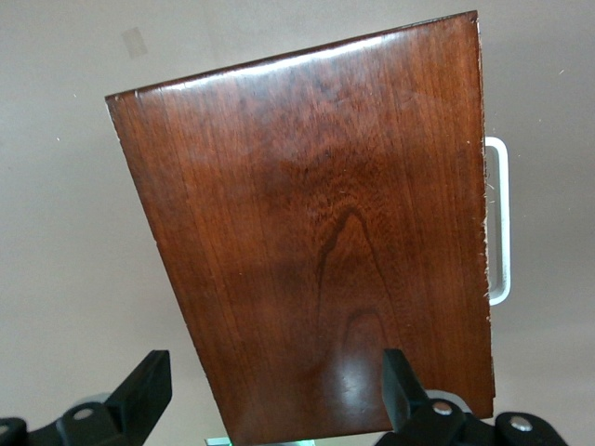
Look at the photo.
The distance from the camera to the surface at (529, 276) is 51 centimeters.
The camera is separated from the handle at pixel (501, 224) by 48 centimeters.
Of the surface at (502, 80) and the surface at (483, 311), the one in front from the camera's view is the surface at (483, 311).
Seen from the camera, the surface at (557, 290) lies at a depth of 51 centimeters.
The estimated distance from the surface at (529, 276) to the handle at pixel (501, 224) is 9 centimeters.
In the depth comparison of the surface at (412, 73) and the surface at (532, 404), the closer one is the surface at (412, 73).
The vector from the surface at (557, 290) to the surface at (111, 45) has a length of 68 centimeters.
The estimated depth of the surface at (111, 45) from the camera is 43 centimeters.
